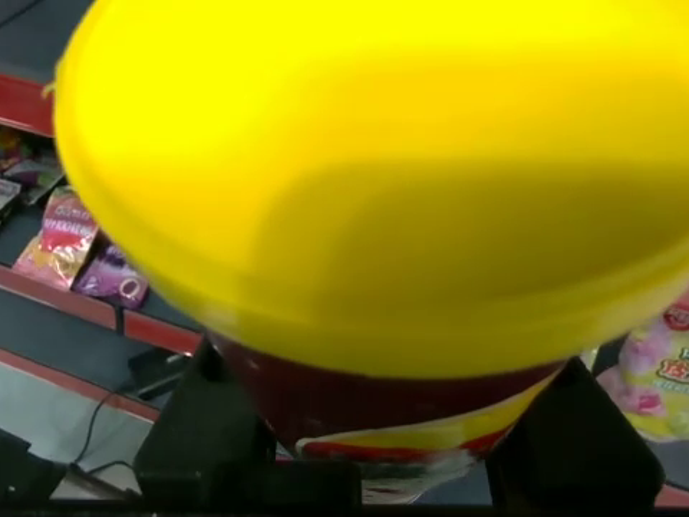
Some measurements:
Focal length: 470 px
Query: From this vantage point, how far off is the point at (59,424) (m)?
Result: The depth is 1.064 m.
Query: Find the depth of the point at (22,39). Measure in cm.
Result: 40.3 cm from the camera.
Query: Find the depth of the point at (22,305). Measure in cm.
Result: It's roughly 112.1 cm from the lens.
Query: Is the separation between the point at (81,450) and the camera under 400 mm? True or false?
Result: false
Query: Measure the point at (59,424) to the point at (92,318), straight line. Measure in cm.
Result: The distance is about 49.4 cm.
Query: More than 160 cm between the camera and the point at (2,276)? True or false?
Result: false
